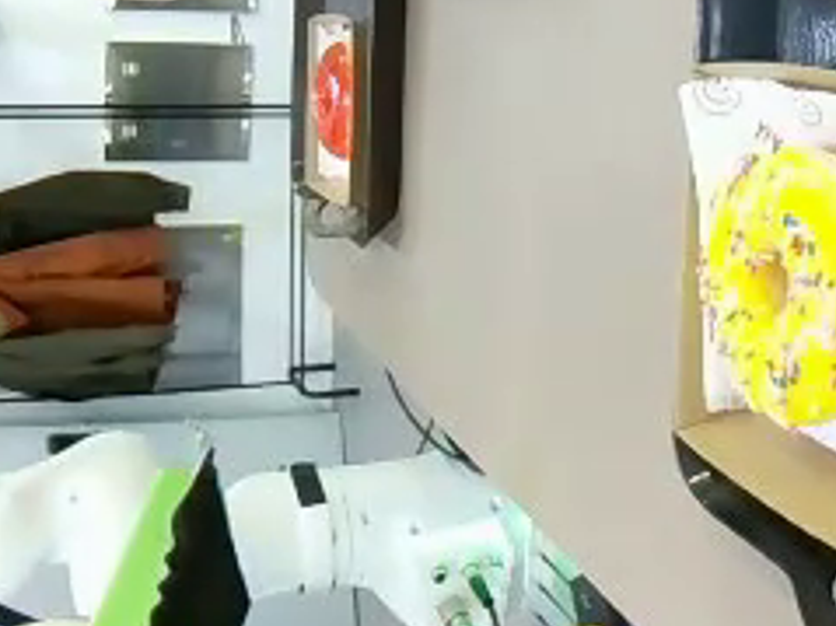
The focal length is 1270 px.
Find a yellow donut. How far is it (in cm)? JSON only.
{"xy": [802, 246], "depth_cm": 39.9}
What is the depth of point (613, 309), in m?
0.618
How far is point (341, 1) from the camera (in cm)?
108.9
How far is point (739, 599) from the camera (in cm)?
50.5
